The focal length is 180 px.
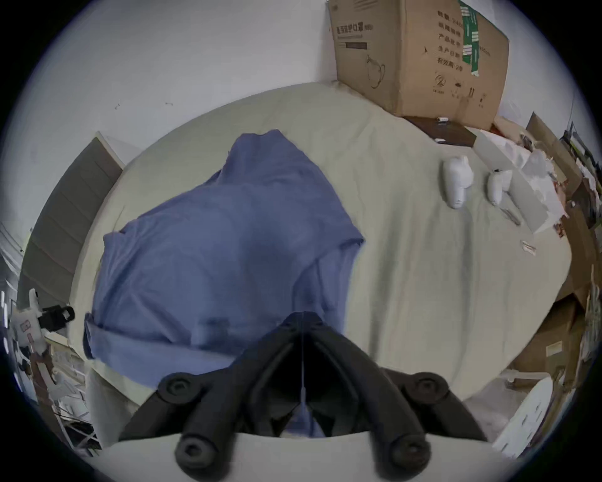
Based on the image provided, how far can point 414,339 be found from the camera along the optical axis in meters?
0.141

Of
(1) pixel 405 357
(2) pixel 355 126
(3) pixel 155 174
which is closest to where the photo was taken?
(1) pixel 405 357

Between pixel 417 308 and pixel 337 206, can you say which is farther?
pixel 337 206

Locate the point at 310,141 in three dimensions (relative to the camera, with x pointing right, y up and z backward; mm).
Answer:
(19, 206, -332)

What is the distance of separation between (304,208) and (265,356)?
0.195 m

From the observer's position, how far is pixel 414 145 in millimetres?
293

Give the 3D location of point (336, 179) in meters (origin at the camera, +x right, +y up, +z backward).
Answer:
(0.055, 0.096, -0.264)

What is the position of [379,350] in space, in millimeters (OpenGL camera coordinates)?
(77, -107, -144)

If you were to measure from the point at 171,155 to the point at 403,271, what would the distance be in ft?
2.432

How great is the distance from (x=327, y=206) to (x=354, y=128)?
251 millimetres

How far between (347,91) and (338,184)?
591mm

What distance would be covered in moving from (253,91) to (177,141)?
0.470 metres

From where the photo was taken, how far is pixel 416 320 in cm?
15.0

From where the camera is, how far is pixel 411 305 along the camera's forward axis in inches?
6.25

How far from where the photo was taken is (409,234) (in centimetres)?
20.0

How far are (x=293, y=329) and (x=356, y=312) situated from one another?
0.106 meters

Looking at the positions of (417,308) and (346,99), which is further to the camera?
(346,99)

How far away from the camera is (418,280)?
0.560ft

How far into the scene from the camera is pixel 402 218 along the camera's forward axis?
21.4cm

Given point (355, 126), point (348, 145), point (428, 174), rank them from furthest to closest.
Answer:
1. point (355, 126)
2. point (348, 145)
3. point (428, 174)

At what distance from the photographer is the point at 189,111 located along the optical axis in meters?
0.687

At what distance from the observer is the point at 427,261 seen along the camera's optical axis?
0.179 metres

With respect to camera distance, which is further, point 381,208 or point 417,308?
point 381,208
